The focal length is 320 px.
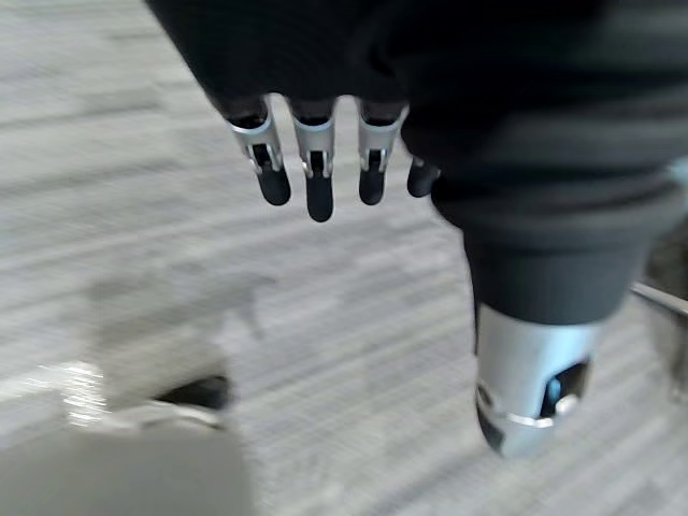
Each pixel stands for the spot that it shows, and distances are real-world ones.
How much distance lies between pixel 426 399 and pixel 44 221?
711 millimetres

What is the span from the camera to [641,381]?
860 mm

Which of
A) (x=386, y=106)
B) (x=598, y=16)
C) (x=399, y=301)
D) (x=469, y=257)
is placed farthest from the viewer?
(x=399, y=301)

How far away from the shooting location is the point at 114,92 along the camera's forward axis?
57.4 centimetres

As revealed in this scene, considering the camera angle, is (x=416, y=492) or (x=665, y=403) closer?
(x=416, y=492)

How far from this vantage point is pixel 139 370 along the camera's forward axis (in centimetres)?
48.7

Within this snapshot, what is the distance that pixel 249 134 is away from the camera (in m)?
0.129

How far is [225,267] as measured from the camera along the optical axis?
1.836 feet

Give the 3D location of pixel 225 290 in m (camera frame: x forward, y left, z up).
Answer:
(0.551, 0.217, -0.039)

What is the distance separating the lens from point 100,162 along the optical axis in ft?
1.779

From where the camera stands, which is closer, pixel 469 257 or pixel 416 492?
pixel 469 257

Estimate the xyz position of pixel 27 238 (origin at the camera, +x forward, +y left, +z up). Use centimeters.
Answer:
(48.6, 49.1, 4.5)

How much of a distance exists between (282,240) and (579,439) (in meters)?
0.810

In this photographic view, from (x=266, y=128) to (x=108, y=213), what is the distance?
540 millimetres

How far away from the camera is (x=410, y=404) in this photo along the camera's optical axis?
618mm

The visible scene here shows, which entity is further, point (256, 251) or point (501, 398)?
point (256, 251)

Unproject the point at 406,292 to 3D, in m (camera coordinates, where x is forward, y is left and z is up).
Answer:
(0.666, -0.110, -0.052)

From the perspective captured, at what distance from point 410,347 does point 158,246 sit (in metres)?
0.487

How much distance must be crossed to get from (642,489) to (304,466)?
0.873m

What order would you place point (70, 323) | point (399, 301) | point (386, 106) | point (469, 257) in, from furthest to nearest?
1. point (399, 301)
2. point (70, 323)
3. point (386, 106)
4. point (469, 257)

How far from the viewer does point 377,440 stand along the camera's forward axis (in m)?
0.583

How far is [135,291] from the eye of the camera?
51.2cm

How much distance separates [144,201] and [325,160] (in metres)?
0.522
